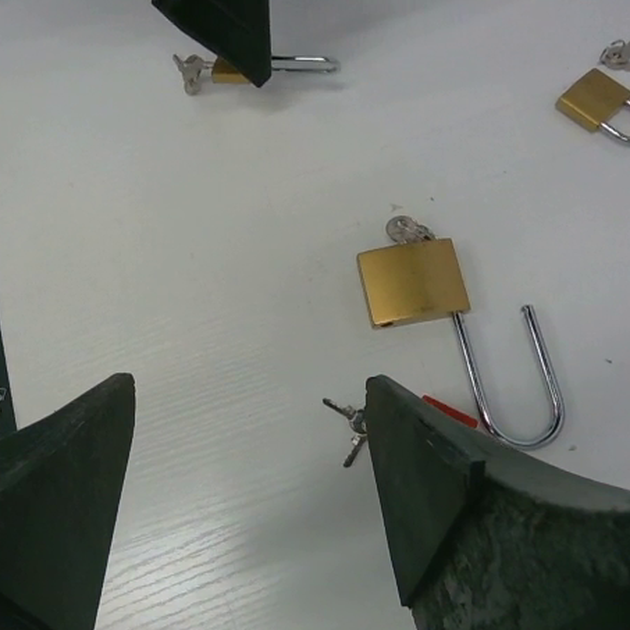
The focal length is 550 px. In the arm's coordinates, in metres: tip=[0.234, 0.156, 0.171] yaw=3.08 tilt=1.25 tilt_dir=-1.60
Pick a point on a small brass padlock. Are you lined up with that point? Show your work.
Small brass padlock: at (590, 103)
Going straight down, the gripper lands at: (279, 463)
Gap right in the image ≈ 0.205 m
Gap up in the image ≈ 0.222 m
Image right, in the arm's axes = (cos(yaw), sin(yaw)) = (cos(3.08), sin(3.08)) = (-0.998, 0.062)
Image up, in the arm's axes = (-sin(yaw), cos(yaw)) = (-0.062, -0.998)
Move = gap right · image right + gap up · image up = 0.205 · (-0.998, 0.062) + 0.222 · (-0.062, -0.998) = (-0.218, -0.209) m
New position = tip + move = (0.234, 0.156) + (-0.218, -0.209) = (0.016, -0.053) m
Distance to move = √((-0.218)² + (-0.209)²) = 0.302 m
Lined up (within 0.02 m)? 0.302 ≥ 0.02, so no
